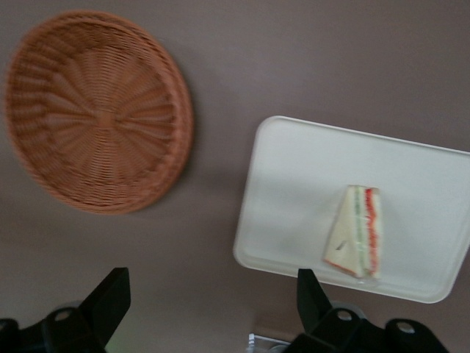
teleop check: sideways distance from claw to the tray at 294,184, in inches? That's 4.3 in right.
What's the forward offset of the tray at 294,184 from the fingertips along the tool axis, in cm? 31.2 cm more.
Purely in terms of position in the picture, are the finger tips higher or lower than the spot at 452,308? The finger tips are higher in the picture.
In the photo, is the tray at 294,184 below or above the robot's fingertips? In the photo, the tray at 294,184 is above the robot's fingertips.
